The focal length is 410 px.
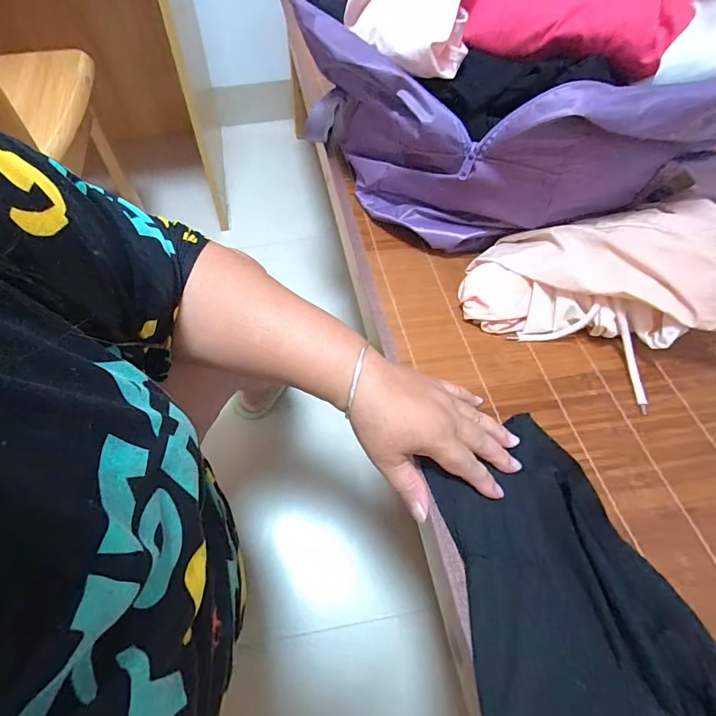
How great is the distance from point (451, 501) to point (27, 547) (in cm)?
28.7

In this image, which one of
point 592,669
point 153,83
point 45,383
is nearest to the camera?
point 45,383

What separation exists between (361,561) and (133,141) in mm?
1598

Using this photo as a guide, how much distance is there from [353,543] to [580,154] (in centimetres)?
65.2

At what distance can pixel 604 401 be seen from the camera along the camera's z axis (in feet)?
1.439

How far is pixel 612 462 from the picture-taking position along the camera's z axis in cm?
40.7

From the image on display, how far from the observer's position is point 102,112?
4.269ft

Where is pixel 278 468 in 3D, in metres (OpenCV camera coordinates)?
(-0.155, 0.202, 0.792)

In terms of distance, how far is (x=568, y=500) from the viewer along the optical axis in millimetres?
345

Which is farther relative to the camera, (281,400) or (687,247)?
(281,400)

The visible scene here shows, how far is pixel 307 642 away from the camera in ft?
2.181

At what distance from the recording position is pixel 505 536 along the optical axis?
0.350 meters

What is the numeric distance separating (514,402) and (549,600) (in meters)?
0.158

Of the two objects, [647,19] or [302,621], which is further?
[302,621]

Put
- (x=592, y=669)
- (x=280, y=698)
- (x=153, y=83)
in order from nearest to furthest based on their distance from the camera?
(x=592, y=669), (x=280, y=698), (x=153, y=83)

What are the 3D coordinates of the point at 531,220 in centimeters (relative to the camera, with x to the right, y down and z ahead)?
(18.8, -15.6, 47.1)

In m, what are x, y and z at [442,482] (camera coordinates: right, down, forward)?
(0.065, 0.098, 0.361)

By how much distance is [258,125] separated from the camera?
1462 millimetres

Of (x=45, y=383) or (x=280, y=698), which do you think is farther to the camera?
(x=280, y=698)

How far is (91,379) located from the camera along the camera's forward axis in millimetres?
197

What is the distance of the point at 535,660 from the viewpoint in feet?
1.019

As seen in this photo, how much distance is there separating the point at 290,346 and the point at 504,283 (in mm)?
252

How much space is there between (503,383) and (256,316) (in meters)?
0.253
